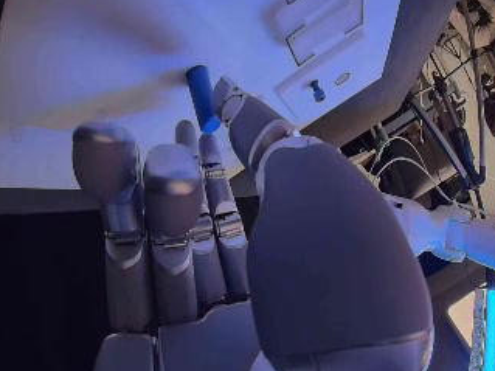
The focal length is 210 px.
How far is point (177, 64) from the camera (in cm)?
13.7
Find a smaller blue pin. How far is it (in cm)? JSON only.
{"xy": [199, 78], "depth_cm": 13.9}
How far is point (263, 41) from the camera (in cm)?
15.6
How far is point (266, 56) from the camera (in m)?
0.174
